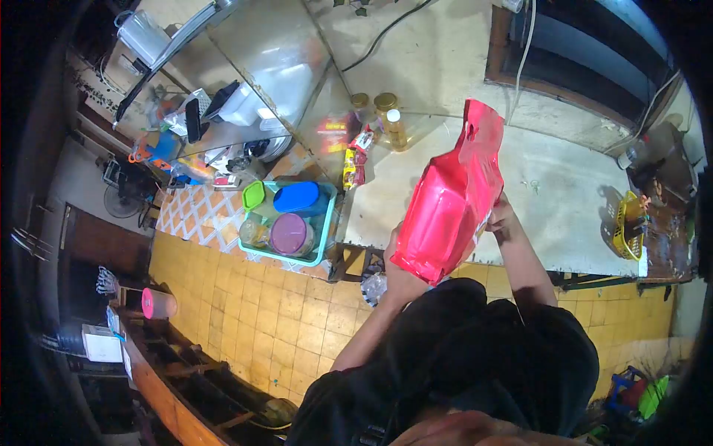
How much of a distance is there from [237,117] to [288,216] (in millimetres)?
367

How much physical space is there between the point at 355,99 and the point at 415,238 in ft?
2.416

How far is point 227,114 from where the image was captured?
21.74 inches

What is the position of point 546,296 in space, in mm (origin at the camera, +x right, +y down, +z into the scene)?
(342, 135, 312)

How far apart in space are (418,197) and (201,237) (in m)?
1.207

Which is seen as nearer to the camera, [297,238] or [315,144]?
[297,238]

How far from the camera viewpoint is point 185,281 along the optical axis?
200.3 centimetres

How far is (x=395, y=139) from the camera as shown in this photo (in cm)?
72.6

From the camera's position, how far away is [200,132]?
2.108 ft

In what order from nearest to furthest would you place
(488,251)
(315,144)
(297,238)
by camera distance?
(488,251) < (297,238) < (315,144)

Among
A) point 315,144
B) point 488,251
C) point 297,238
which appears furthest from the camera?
point 315,144

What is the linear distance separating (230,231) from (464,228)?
3.393ft

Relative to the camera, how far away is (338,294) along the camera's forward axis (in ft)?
4.851

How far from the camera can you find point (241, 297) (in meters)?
1.672

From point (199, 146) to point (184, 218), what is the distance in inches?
21.37

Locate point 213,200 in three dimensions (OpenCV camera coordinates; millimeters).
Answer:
(-803, -125, 1024)

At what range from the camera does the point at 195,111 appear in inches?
23.77

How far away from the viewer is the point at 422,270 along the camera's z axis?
0.267m

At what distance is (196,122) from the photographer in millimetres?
619

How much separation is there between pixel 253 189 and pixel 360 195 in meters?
0.385

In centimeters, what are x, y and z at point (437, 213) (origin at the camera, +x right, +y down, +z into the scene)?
(7.5, -1.1, 22.7)
